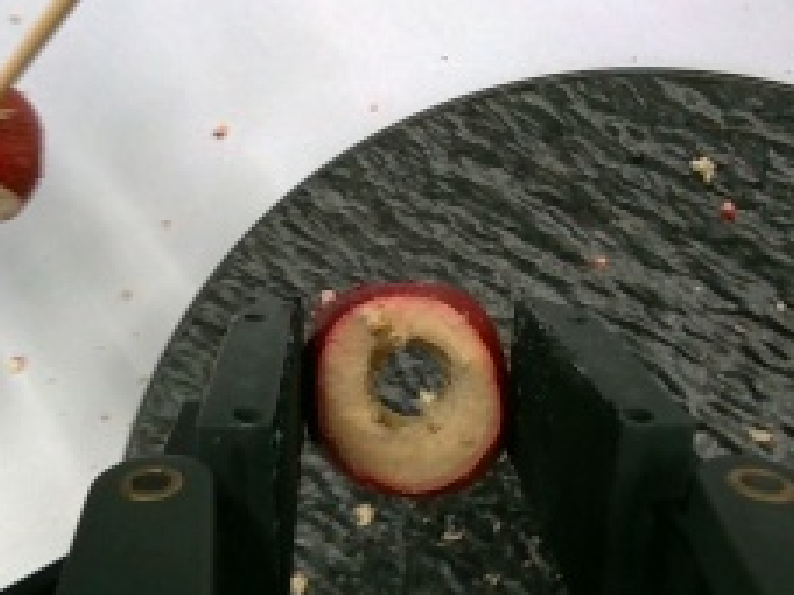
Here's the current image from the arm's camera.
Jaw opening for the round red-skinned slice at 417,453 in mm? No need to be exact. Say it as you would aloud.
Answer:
Twenty-one millimetres
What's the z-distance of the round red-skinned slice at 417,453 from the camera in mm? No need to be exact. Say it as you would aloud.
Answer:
Eighty-three millimetres
